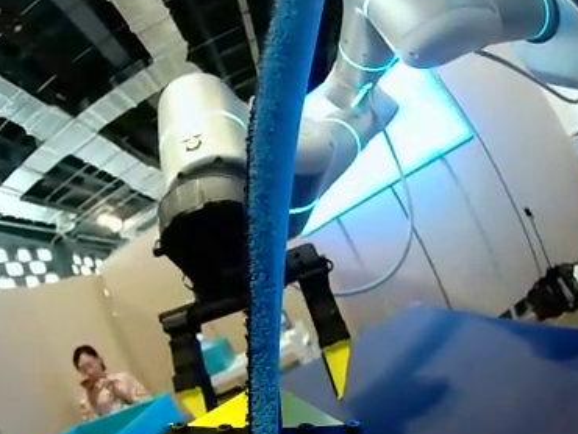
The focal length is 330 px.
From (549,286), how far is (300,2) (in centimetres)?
236.6

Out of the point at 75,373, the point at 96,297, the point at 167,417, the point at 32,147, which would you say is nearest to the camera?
the point at 167,417

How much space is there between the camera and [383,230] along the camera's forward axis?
2.092m

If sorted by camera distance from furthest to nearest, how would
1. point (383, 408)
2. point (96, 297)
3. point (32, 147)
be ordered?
point (32, 147), point (96, 297), point (383, 408)

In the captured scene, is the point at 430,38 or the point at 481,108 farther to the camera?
the point at 481,108

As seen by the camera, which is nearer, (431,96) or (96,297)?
(431,96)

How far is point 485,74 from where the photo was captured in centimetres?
201.3

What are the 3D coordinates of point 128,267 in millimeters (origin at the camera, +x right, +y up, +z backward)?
(-1332, -394, -2502)

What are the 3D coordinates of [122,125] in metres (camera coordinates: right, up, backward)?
(-2.907, 1.727, -5.229)

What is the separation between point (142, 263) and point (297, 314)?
4.322ft

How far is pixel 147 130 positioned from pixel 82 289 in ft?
13.161

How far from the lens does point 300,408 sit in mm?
95

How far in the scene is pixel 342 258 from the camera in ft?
6.973

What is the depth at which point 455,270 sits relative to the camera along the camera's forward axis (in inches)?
77.56

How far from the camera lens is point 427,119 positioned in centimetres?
150.8

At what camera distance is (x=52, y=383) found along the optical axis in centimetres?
158.1

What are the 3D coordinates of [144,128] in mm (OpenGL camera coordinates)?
(-2605, 1701, -5542)

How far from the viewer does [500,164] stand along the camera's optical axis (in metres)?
1.979

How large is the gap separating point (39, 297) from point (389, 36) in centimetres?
265.7

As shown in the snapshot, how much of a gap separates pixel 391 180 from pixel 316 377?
3.798 ft

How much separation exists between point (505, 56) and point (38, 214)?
23.688ft

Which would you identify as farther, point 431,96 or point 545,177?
point 545,177

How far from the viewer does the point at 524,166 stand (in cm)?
193.6
